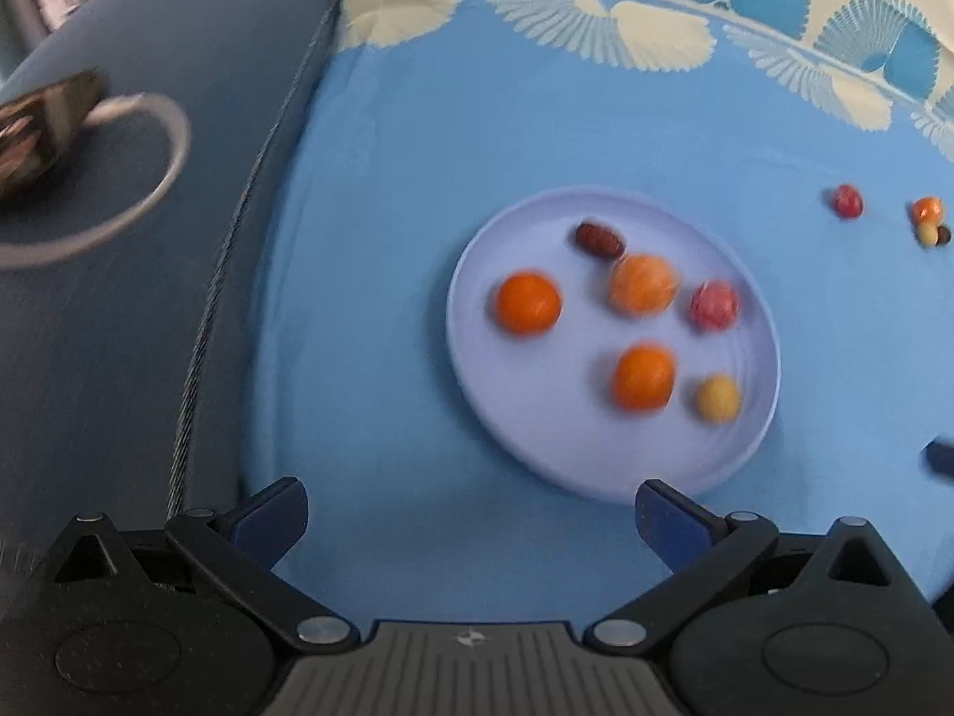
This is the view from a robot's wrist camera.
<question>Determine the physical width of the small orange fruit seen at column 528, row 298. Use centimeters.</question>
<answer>Just about 3.6cm.</answer>
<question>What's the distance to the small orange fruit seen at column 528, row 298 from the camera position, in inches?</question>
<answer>It's about 10.4in away.</answer>
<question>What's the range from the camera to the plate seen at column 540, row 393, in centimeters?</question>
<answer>Close to 26.5cm.</answer>
